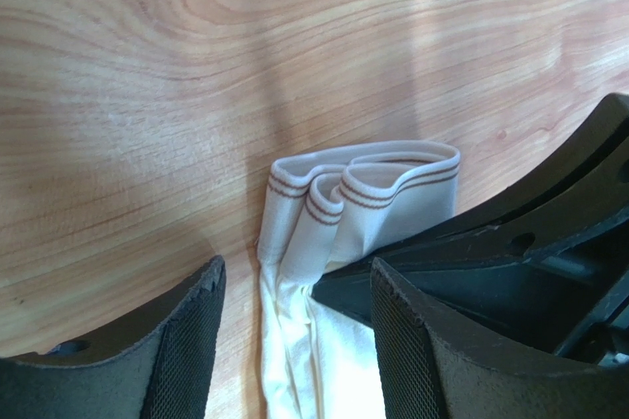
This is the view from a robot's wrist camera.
[request] How far does the cloth located at [336, 211] sit from the gripper fingertips in millimeters? Just the number.
[reply] 25
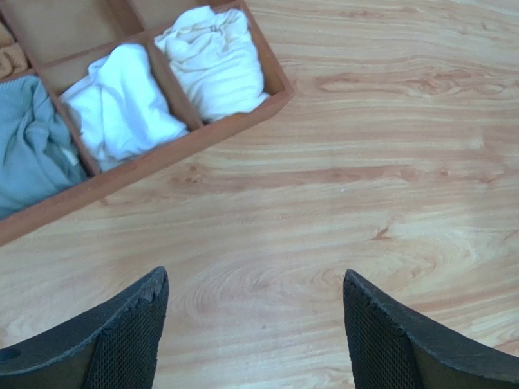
[request] How far does the cream-beige underwear located at [214, 62] sit from the gripper fingertips in millimeters? Just the number.
[reply] 228
